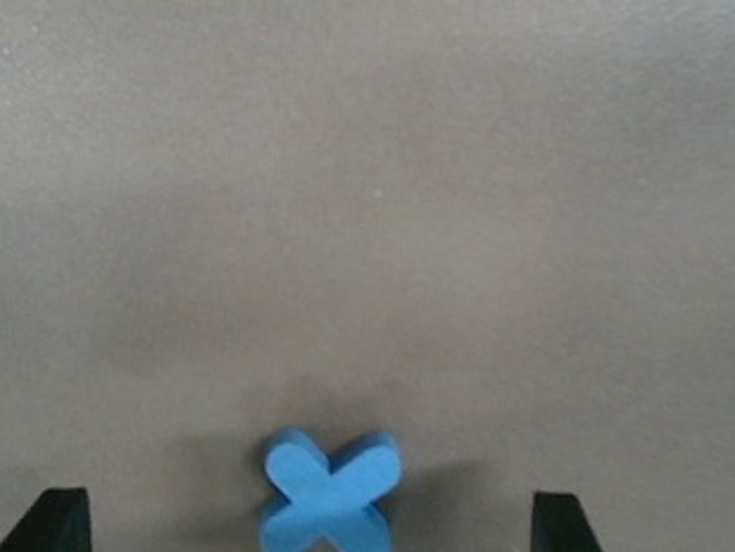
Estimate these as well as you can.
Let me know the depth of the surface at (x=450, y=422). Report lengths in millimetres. 173 mm
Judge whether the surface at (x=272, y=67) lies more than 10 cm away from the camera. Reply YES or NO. YES
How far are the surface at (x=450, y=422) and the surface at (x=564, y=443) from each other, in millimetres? 22 mm
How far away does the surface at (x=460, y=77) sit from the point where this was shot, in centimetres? 16.2 cm
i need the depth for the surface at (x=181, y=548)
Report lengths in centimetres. 17.7 cm
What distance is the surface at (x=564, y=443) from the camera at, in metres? 0.175 m
